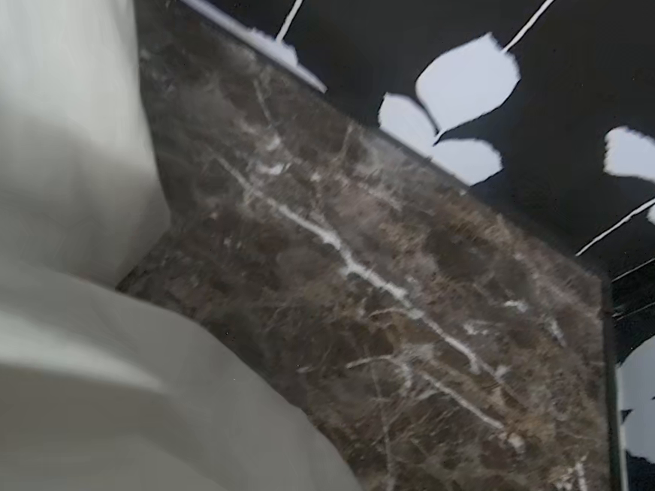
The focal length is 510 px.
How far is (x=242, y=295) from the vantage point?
0.355 m

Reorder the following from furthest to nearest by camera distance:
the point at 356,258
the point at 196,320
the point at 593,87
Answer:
the point at 593,87
the point at 356,258
the point at 196,320

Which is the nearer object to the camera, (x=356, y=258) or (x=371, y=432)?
(x=371, y=432)

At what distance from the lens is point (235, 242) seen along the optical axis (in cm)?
37.3

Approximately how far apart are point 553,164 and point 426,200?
0.476ft

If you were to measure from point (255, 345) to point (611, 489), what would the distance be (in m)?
0.340

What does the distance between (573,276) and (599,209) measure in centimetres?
7.2

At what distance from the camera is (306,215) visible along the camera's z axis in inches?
16.35

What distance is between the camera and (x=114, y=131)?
229 millimetres

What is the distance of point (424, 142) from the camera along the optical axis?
0.544 m

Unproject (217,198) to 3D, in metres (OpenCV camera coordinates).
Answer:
(-0.083, -0.031, 0.384)

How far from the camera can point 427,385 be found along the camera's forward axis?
1.282 feet

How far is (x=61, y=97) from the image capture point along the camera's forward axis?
213mm

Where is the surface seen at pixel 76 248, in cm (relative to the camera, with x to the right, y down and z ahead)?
(-12.0, 0.3, 24.0)

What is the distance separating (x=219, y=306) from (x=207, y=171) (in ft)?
0.344

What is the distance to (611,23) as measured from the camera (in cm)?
42.0

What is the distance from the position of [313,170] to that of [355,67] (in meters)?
0.124

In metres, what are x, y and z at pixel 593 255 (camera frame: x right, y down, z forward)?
(0.310, 0.014, 0.593)

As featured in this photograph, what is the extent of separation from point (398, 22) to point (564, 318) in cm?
31.0

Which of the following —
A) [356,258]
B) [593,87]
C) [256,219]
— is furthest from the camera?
[593,87]

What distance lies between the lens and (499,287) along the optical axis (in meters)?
0.483

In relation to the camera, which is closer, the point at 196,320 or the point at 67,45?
the point at 67,45

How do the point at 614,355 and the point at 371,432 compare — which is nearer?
the point at 371,432
